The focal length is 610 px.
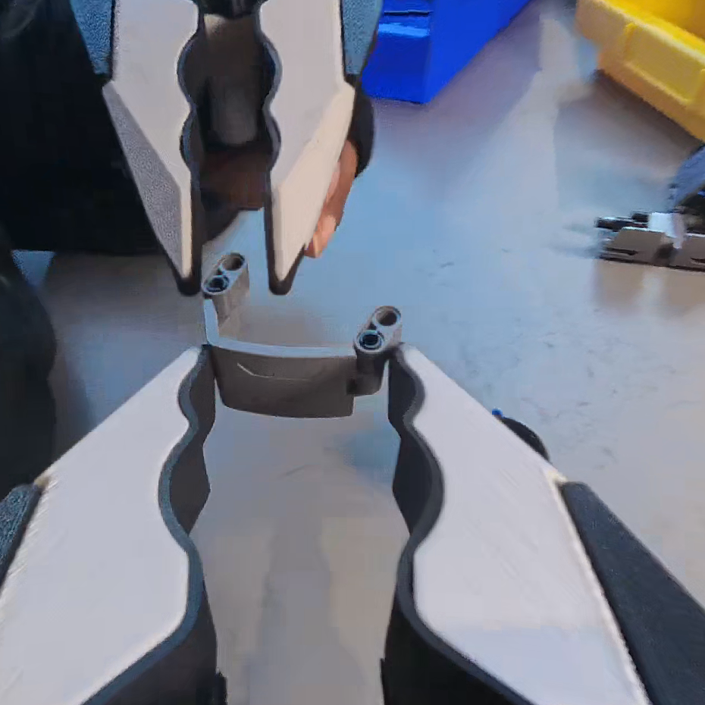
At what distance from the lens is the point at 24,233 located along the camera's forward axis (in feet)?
1.18

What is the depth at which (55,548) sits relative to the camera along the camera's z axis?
7.6 cm

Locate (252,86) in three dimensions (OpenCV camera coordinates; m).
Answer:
(-0.038, -0.094, 0.230)

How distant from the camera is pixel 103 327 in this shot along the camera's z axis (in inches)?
12.20

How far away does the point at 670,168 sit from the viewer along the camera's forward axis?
388 mm

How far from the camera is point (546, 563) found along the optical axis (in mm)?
79

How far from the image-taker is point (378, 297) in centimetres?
31.6

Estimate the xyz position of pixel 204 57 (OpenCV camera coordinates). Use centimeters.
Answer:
(-4.7, -8.9, 19.5)

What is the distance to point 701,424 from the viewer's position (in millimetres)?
250

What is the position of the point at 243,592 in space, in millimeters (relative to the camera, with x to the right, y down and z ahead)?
(-39, 85, 204)

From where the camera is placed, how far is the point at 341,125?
18.1cm

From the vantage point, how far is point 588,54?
1.677 feet
